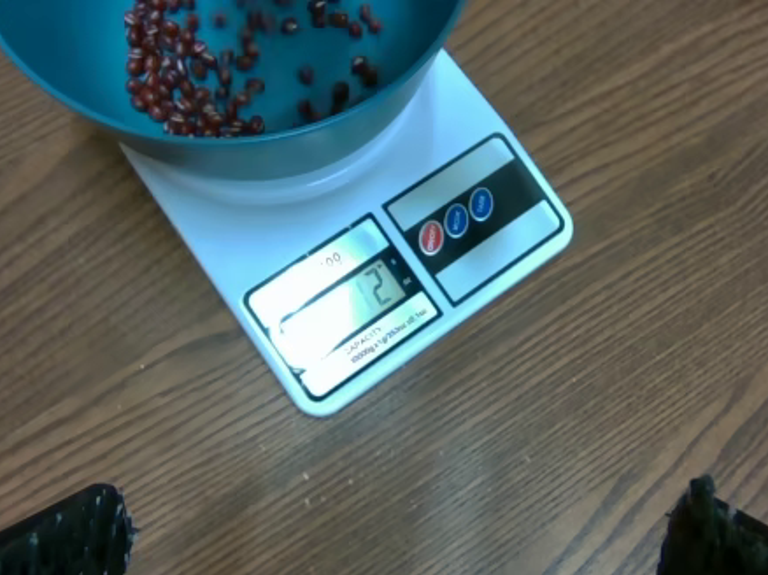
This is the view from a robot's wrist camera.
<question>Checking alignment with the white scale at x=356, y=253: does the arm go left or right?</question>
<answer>Left!</answer>
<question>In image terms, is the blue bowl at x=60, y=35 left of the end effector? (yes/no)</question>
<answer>yes</answer>
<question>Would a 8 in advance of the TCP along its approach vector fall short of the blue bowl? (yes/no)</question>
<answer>no</answer>
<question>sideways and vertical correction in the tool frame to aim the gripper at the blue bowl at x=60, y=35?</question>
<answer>Left 5.0 in, up 2.9 in</answer>
